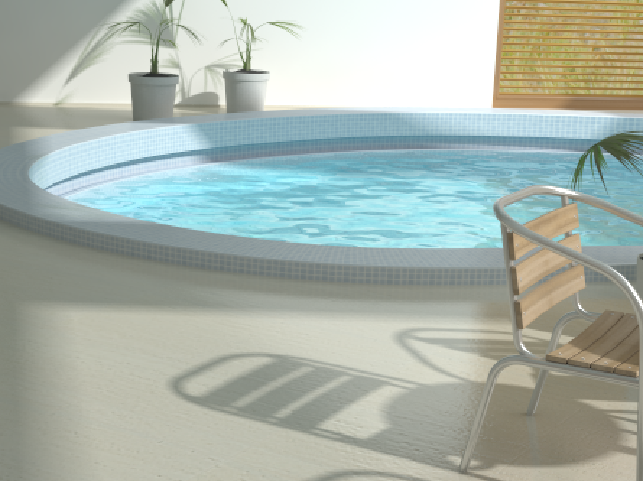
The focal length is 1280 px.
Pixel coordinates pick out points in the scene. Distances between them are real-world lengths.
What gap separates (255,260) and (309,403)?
161cm

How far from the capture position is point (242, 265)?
5.53m

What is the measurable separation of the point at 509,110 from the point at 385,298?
258 inches

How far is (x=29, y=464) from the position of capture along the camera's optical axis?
3405 mm

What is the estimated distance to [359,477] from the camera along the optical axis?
3.43 metres

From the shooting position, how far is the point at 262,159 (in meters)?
10.3

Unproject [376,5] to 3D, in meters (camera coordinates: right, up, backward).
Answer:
(0.50, 2.14, -11.58)

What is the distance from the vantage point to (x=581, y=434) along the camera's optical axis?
3.83 meters

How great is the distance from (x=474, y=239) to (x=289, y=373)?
11.8ft

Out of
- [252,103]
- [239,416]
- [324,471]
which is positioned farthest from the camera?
[252,103]

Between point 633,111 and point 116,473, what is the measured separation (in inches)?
389

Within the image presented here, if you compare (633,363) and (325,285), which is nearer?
(633,363)

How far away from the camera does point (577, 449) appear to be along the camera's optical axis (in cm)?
370

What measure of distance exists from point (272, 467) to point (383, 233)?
14.2 ft

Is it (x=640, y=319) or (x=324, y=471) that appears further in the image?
(x=324, y=471)

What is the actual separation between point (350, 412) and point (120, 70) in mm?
7740

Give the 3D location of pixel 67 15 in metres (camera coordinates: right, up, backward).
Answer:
(-2.19, 1.94, -10.94)

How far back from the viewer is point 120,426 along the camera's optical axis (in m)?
3.70

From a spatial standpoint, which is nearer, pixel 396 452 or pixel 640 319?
pixel 640 319

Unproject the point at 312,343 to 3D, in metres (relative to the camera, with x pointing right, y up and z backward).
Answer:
(-0.03, -0.37, -4.59)

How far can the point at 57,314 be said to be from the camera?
4.80m

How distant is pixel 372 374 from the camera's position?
4.27 metres

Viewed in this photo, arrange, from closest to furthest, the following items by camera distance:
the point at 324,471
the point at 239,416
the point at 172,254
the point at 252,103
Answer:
the point at 324,471
the point at 239,416
the point at 172,254
the point at 252,103
